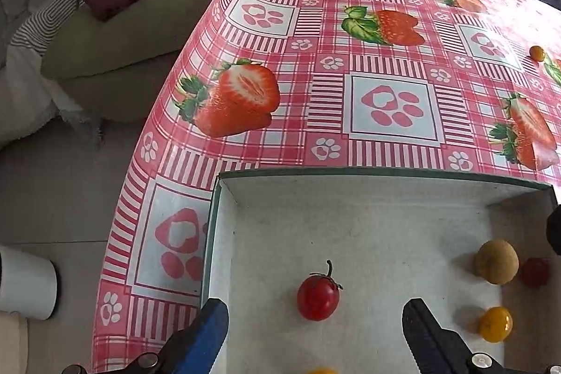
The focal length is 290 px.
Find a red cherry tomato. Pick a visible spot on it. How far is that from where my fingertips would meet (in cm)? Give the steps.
Where the fingertips would meet: pixel (314, 301), depth: about 13.1 cm
Red cherry tomato: pixel (318, 297), depth: about 14.0 cm
Forward = object depth - fingertip depth = 14.0 - 13.1 = 0.9 cm
Right of the fingertips: about 0.2 cm
Down from the fingertips: about 0.1 cm
Straight-line distance = sqrt(forward^2 + right^2 + down^2) = sqrt(0.9^2 + 0.2^2 + 0.1^2) = 0.9 cm
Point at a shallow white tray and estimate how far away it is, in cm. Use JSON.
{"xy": [359, 181], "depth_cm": 15.3}
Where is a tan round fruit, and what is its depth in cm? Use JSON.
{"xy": [495, 261], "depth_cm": 14.0}
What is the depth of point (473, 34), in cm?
23.7
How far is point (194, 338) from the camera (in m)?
0.084
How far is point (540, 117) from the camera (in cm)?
20.0
